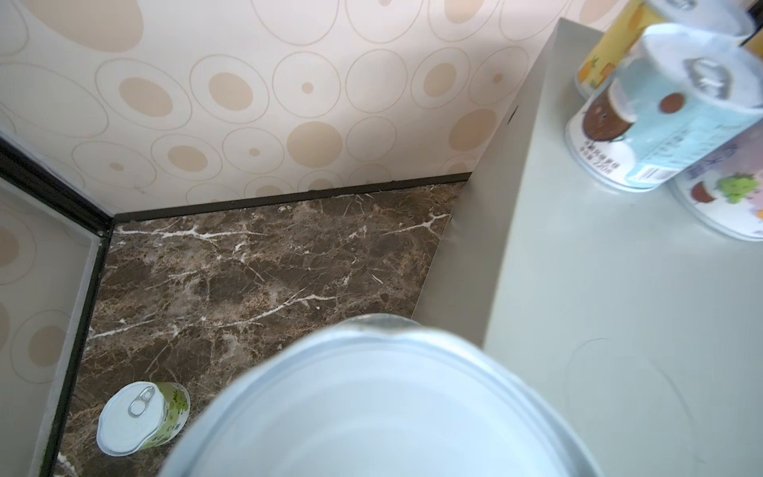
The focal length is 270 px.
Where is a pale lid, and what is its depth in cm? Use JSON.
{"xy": [131, 419], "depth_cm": 33.4}
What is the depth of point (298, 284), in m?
0.49
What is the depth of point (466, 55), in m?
0.43
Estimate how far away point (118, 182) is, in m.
0.48
